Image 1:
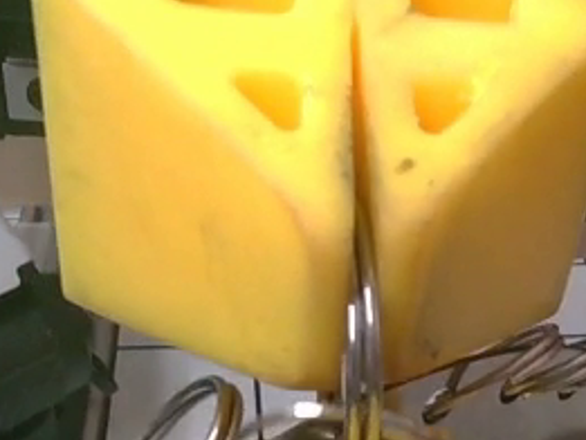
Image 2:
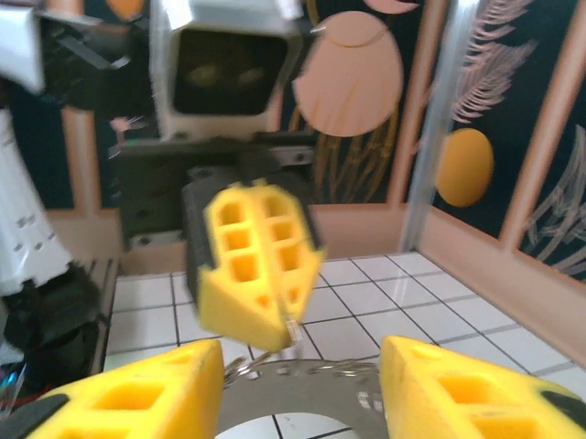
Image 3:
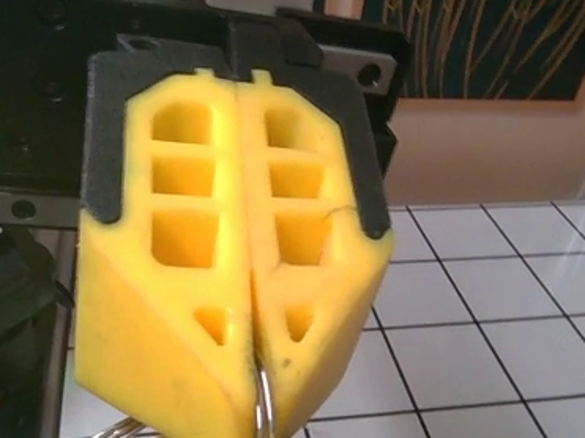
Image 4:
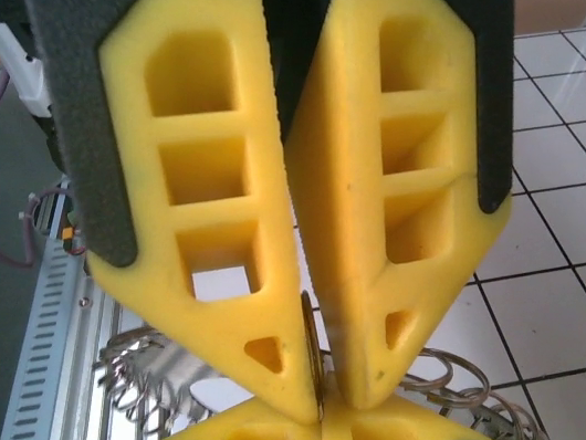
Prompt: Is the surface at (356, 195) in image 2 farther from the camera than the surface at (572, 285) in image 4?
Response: Yes.

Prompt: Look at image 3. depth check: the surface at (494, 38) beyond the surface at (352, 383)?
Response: Yes.

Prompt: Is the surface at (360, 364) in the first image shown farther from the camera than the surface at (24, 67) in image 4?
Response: No.

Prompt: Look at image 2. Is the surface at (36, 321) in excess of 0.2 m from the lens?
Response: Yes.

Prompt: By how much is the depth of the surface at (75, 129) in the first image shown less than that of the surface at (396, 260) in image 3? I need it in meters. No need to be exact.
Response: 0.63 m.

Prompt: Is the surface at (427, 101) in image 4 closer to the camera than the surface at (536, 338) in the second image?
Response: Yes.

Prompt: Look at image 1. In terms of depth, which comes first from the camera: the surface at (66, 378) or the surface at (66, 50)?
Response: The surface at (66, 50).

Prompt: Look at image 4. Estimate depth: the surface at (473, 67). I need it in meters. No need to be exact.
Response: 0.06 m.

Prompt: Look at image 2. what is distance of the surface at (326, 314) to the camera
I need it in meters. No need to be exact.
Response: 0.64 m.

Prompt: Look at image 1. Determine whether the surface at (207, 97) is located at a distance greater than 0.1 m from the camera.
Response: No.

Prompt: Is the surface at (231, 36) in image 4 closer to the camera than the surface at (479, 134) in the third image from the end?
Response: Yes.

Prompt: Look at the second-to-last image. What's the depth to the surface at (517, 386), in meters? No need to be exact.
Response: 0.57 m.

